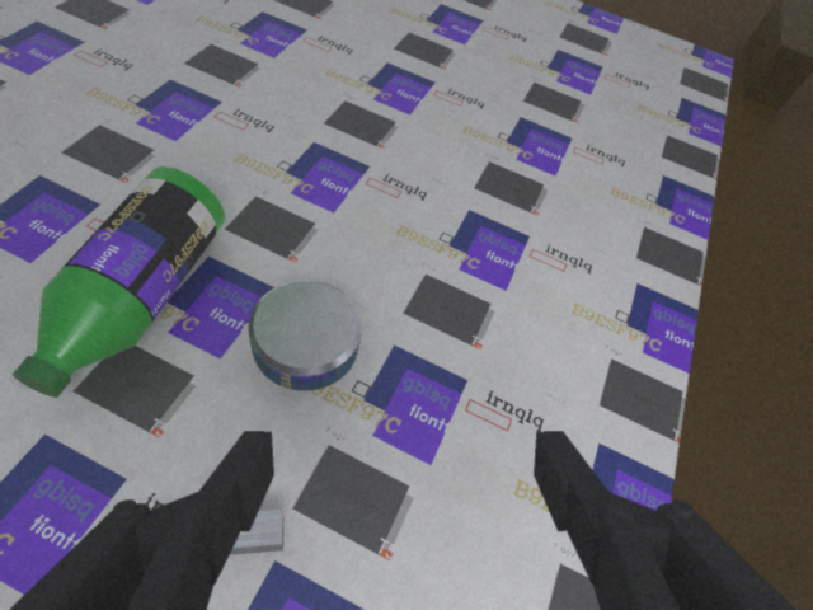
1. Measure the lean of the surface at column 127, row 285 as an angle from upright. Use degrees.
Approx. 48 degrees
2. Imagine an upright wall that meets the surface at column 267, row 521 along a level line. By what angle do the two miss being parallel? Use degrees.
Approx. 90 degrees
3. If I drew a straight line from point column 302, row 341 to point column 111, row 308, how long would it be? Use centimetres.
Approx. 12.9 centimeters
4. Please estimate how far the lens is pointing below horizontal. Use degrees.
Approx. 55 degrees
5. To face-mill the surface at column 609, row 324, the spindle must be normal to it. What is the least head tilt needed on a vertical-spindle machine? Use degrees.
Approx. 0 degrees
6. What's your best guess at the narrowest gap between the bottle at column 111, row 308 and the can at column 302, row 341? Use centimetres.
Approx. 6.3 centimeters
